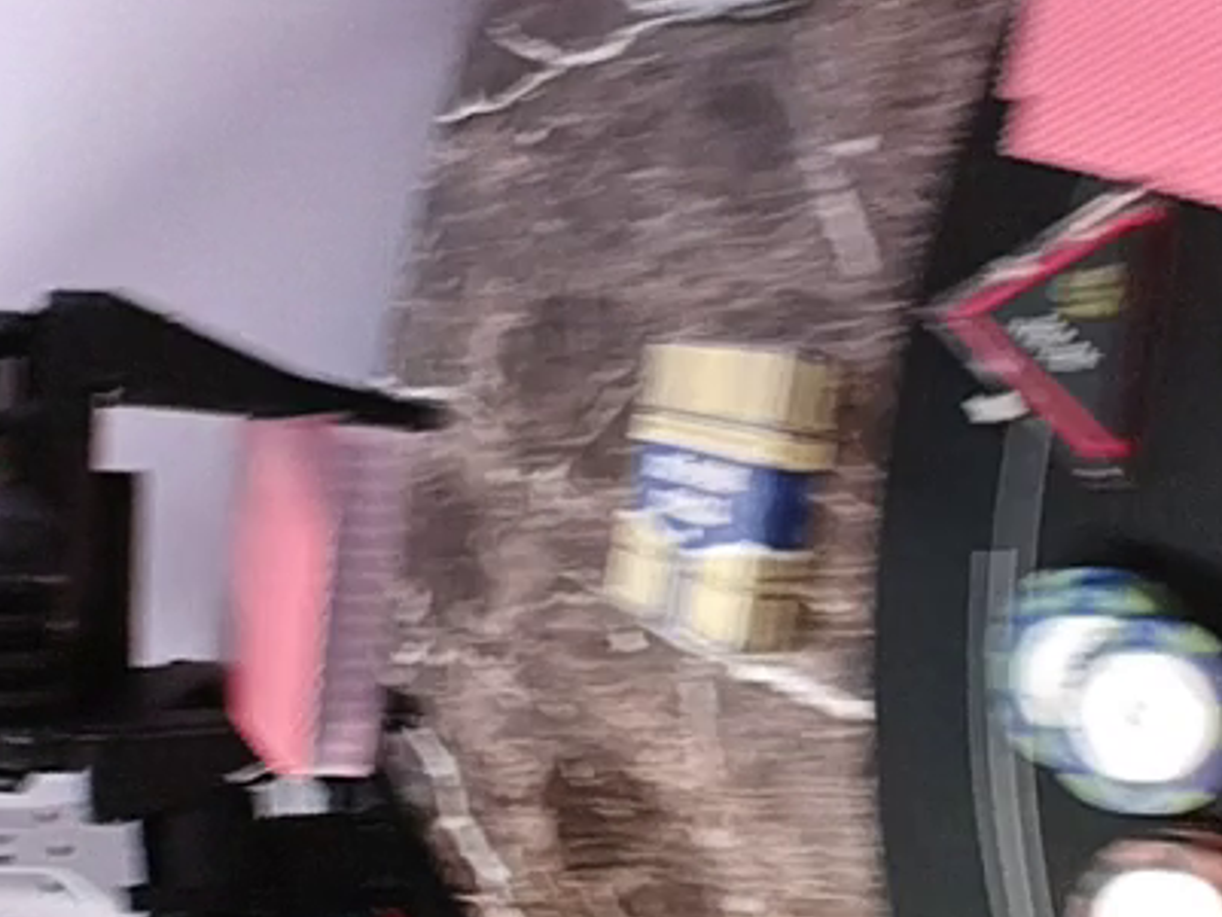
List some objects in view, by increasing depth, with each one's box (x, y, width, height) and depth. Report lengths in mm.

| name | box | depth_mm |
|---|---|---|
| blue poker chip | [990, 567, 183, 201] | 208 |
| blue gold can | [606, 344, 229, 308] | 304 |

